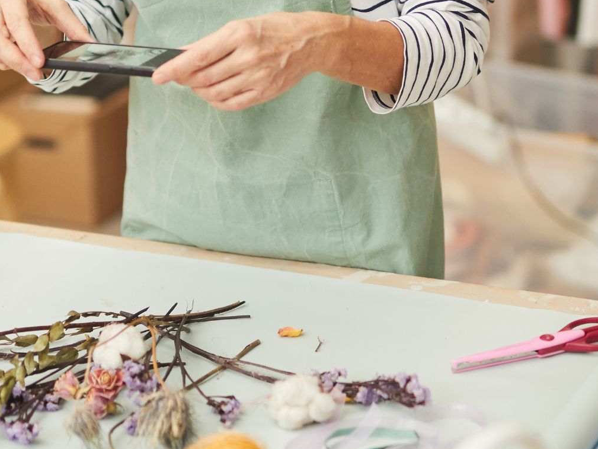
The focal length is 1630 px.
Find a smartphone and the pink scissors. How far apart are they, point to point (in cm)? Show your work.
Smartphone: at (106, 57), depth ~ 161.1 cm
Pink scissors: at (546, 344), depth ~ 156.6 cm
Offset in the image plane ~ 51.0 cm
Depth offset = 161.1 - 156.6 = 4.5 cm
Total distance = sqrt(offset in the image plane**2 + depth offset**2) = sqrt(51.0**2 + 4.5**2) = 51.2 cm
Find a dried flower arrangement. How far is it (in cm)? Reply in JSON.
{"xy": [82, 382], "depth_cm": 149.9}
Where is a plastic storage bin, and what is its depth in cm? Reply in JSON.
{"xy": [569, 184], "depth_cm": 326.5}
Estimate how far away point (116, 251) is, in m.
1.78
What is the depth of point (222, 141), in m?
1.83
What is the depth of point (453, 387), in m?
1.52
